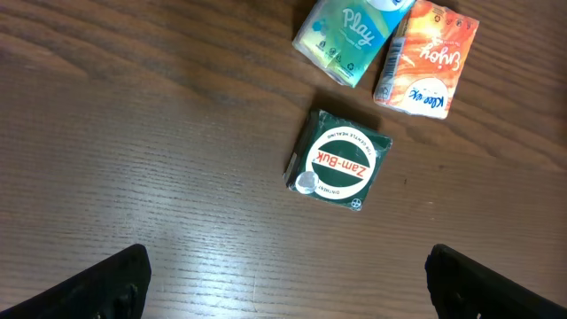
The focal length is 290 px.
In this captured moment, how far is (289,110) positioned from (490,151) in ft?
0.667

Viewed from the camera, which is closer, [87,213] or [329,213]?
[87,213]

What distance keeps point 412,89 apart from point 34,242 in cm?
28.8

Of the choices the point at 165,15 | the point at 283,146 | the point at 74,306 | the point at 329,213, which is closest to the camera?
the point at 74,306

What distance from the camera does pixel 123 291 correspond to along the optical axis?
84mm

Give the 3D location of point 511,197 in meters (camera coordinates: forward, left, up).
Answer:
(0.293, -0.233, -0.038)

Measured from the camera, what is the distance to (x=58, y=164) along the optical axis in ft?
0.626

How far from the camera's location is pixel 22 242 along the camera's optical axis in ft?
0.646

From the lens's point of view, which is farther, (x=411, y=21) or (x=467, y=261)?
(x=411, y=21)

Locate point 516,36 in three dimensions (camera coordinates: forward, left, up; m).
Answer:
(0.249, -0.202, 0.108)

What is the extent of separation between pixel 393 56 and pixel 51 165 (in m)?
0.246

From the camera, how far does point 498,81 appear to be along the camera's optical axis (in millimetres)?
256

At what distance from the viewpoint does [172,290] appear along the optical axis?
23.1 centimetres

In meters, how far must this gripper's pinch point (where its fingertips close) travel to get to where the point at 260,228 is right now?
0.144

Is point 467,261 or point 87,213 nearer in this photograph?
point 467,261

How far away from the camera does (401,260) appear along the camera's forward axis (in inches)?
10.96

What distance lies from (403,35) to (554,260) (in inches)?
13.22

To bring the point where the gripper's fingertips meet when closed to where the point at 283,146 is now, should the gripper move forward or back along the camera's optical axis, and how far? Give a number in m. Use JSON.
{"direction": "forward", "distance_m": 0.129}

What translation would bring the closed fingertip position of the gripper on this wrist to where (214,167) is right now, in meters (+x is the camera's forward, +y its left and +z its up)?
(0.121, 0.052, 0.028)

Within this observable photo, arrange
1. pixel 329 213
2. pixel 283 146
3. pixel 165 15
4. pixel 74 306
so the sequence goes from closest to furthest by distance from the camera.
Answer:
1. pixel 74 306
2. pixel 165 15
3. pixel 283 146
4. pixel 329 213

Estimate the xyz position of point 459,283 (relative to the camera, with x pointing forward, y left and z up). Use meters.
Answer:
(0.076, -0.046, -0.033)

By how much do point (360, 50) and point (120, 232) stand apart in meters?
0.213

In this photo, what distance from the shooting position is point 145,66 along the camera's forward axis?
0.189 metres

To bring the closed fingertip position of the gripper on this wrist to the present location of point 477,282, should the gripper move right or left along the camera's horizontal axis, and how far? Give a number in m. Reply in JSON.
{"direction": "right", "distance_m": 0.048}

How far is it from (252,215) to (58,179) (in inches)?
5.38

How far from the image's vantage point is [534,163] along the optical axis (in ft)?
0.952

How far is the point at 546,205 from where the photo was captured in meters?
0.308
